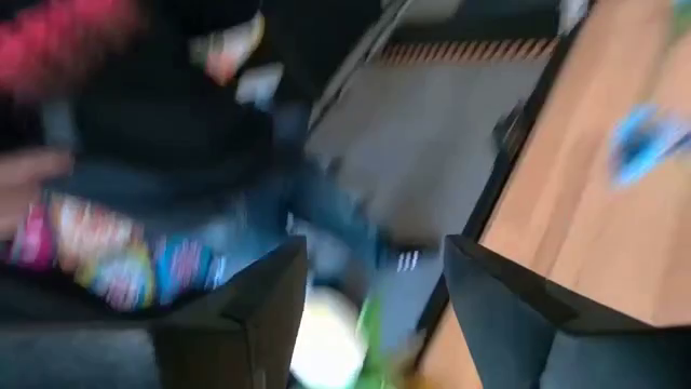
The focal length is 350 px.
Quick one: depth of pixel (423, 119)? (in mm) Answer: Approximately 2084 millimeters.
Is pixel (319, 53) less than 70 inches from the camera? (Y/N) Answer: N.
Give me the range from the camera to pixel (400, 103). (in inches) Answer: Approximately 90.4 inches.
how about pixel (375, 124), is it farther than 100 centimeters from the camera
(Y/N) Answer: Y.
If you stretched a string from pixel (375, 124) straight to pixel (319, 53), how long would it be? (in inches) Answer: Approximately 32.8 inches.
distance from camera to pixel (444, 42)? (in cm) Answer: Approximately 248.0 centimeters.
